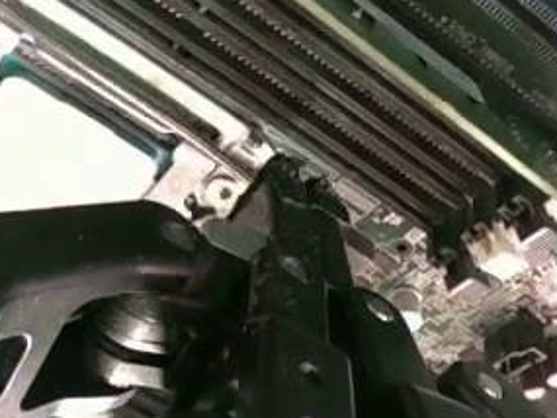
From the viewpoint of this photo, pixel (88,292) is 9.4 cm away.
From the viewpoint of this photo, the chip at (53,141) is 17.1 cm away.
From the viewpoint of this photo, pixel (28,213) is 9.6 cm away.
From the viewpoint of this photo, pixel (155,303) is 10.5 cm away.
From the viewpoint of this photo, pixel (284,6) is 14.9 cm away.
